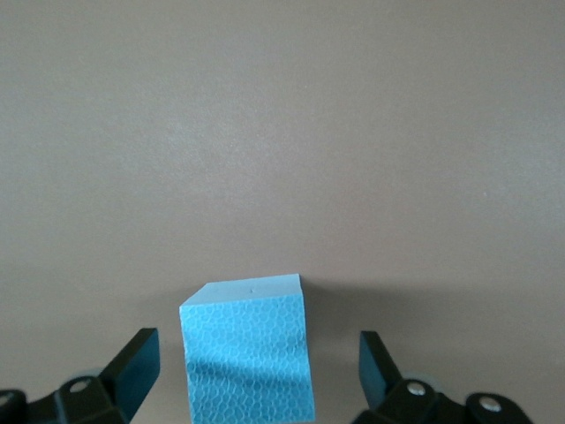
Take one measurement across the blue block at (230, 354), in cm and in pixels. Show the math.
Physical span: about 5.4 cm
Opposite edges: (186, 359), (308, 347)
Span in pixels = sqrt((308 - 186)^2 + (359 - 347)^2) = 123 px
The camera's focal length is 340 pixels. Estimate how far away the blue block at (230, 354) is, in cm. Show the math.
Depth = focal length * physical span / span in pixels = 340 * 5.4 / 123 = 14.9 cm
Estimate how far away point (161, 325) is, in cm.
21.5
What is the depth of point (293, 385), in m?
0.15
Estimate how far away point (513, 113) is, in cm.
22.0
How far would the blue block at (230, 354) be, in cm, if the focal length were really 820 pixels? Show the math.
Depth = focal length * physical span / span in pixels = 820 * 5.4 / 123 = 36.0 cm
